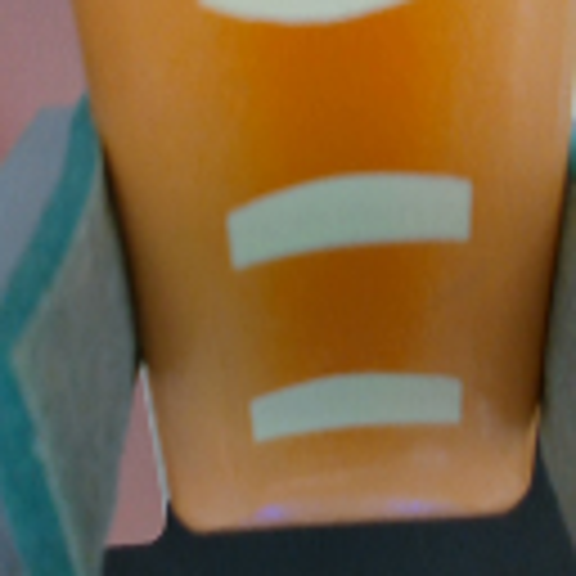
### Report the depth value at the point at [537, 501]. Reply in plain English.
I'd estimate 0.270 metres.

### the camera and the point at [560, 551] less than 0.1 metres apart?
no

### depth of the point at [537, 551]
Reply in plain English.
I'd estimate 0.278 metres.

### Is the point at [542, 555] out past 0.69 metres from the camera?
no

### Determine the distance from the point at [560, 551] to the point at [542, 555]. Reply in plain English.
About 0.009 metres, straight-line.

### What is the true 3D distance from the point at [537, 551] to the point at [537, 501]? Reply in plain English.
0.023 metres

